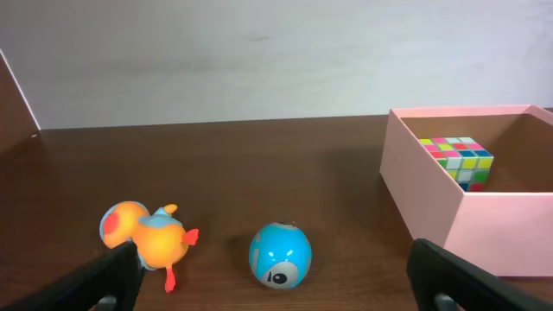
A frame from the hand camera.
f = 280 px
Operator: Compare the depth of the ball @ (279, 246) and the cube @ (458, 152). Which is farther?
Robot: The cube.
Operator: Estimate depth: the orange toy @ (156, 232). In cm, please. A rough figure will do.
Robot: 27 centimeters.
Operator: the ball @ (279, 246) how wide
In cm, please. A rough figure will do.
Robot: 6 centimeters.
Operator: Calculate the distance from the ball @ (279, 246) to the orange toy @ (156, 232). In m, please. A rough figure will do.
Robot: 0.12 meters.
